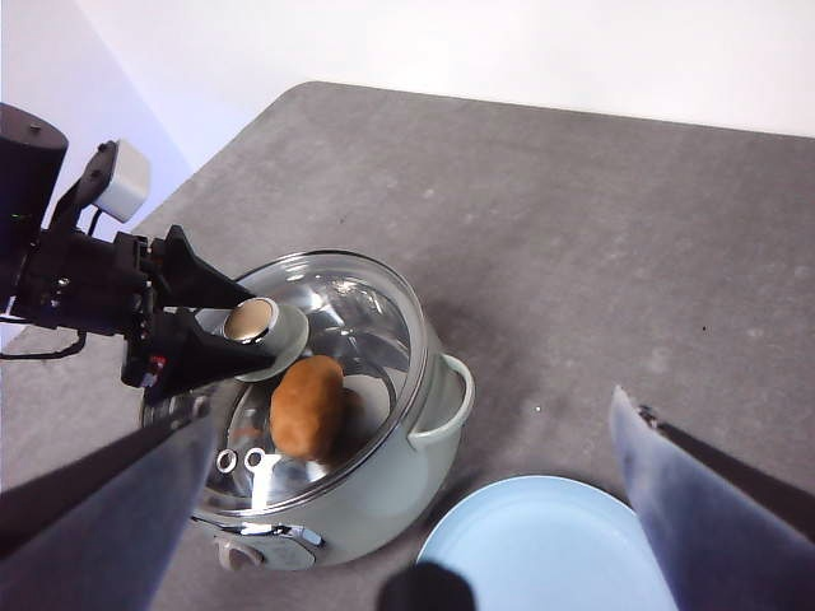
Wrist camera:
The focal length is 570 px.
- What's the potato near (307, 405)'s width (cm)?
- 6.3 cm
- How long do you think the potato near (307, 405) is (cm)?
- 8.9 cm
